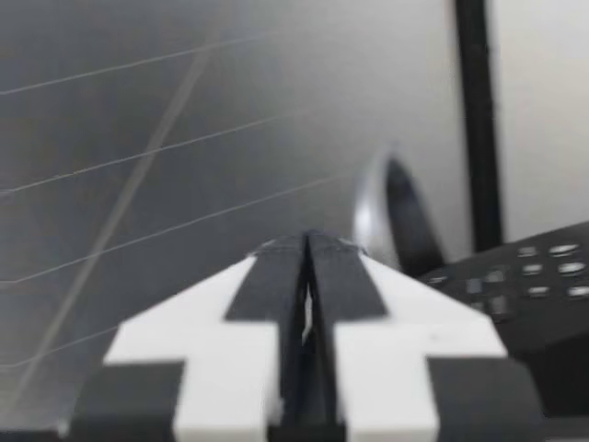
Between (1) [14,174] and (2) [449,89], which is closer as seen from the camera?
(1) [14,174]

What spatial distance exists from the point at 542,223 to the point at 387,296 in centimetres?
42.8

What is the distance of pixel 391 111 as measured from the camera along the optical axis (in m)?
0.394

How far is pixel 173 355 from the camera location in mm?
63

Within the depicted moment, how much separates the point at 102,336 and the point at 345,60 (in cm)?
22.7

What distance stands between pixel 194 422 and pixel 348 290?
33 millimetres

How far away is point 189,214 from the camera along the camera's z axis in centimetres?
35.6

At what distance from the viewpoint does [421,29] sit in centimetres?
38.4

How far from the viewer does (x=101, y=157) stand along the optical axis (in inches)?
12.77

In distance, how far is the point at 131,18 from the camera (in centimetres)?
31.0

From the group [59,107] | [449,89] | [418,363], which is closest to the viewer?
[418,363]

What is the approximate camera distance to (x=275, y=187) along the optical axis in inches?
14.78

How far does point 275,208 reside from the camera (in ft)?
1.246

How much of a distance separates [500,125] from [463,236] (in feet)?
0.288

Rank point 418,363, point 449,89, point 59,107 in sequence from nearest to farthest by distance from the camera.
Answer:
1. point 418,363
2. point 59,107
3. point 449,89

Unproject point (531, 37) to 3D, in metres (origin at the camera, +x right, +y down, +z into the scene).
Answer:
(0.155, -0.128, 0.416)

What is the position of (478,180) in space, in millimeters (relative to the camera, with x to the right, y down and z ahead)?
(122, -27, 435)

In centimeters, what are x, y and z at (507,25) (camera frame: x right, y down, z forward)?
(13.5, -13.3, 40.5)

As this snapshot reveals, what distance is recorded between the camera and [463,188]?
17.29 inches

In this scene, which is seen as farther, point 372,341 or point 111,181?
point 111,181

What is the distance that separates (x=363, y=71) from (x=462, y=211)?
0.455ft

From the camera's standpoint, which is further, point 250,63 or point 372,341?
point 250,63

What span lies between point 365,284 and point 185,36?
27.5cm
